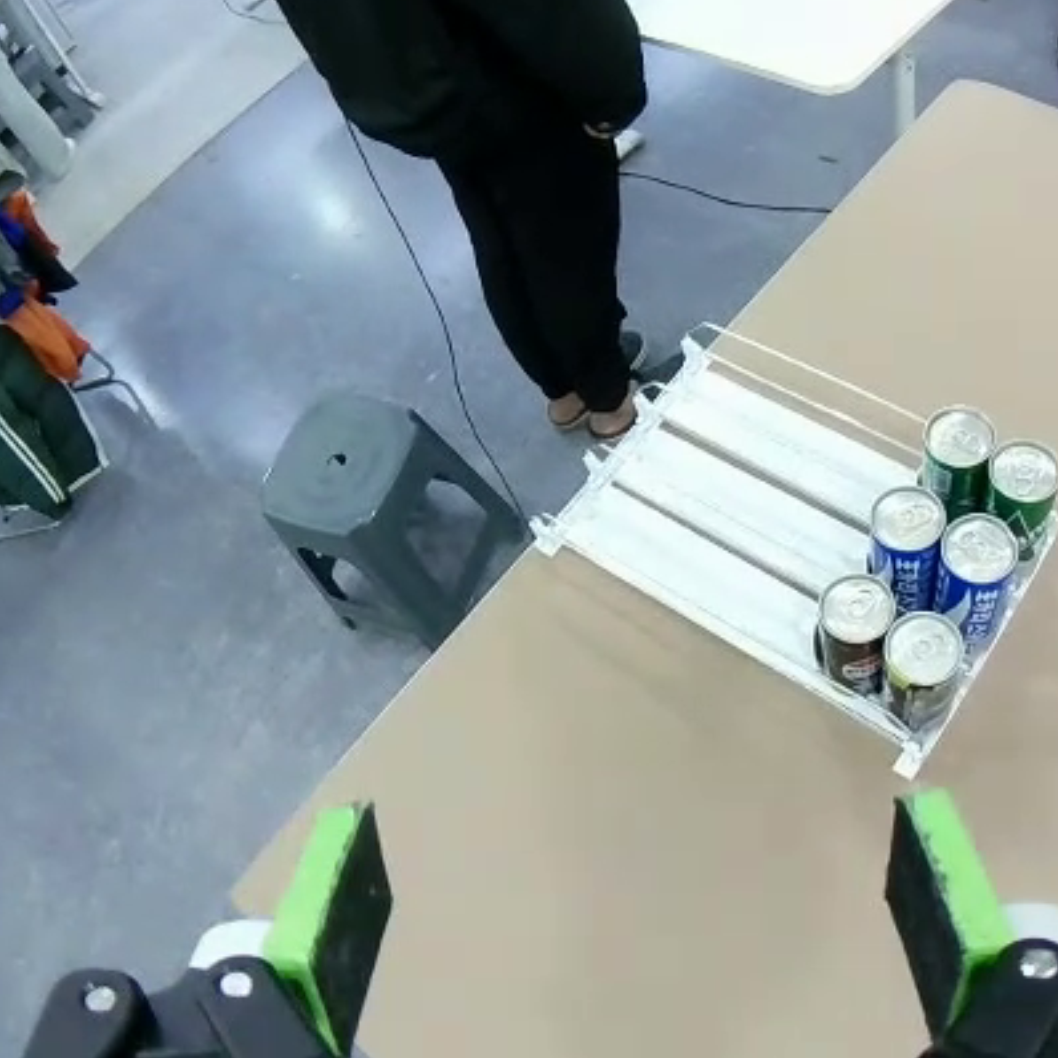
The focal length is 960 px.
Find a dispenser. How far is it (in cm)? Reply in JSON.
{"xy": [703, 471], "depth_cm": 84.1}
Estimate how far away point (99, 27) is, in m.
4.069
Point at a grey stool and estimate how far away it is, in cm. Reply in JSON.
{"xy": [381, 498], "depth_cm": 150.4}
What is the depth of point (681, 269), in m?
2.217
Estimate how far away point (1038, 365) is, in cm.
82.8
